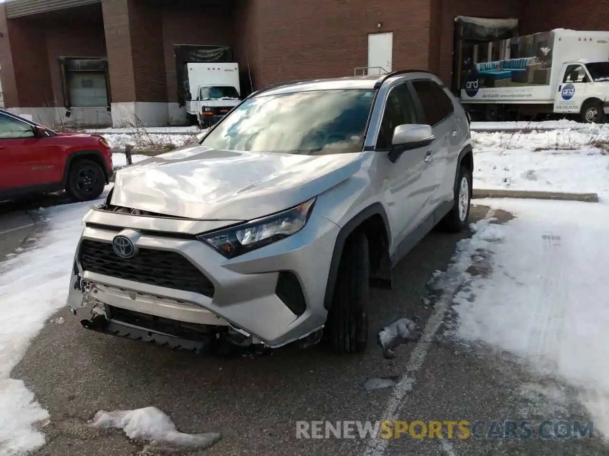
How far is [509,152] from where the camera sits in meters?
10.3

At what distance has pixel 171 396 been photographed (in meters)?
2.96

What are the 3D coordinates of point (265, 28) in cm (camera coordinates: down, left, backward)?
(-1059, 205, -2631)

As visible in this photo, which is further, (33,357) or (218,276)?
(33,357)

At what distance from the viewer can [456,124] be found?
5.53m

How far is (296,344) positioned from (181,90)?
3073 centimetres

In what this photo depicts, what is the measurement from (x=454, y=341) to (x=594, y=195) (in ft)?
15.8

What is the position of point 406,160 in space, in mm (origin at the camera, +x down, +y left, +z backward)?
(-529, -799, -3889)

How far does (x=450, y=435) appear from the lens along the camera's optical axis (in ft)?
8.38

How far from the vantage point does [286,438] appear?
8.47ft

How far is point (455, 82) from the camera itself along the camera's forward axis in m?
25.4

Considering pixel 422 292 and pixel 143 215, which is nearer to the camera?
pixel 143 215

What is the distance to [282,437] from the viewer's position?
102 inches

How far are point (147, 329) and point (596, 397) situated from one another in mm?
2580

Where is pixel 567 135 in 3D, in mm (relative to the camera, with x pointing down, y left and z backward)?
(-2174, -6203, -11695)

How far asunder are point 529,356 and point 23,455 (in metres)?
2.97

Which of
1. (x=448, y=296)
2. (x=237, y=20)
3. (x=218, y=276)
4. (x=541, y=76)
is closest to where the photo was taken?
(x=218, y=276)

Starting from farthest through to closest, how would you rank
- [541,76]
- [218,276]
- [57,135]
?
[541,76]
[57,135]
[218,276]

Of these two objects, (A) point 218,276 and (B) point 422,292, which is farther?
(B) point 422,292

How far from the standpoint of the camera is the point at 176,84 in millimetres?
31500

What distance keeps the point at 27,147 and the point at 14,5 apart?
107 ft

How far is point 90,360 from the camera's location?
3.41m

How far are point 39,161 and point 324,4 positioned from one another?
20.9 m
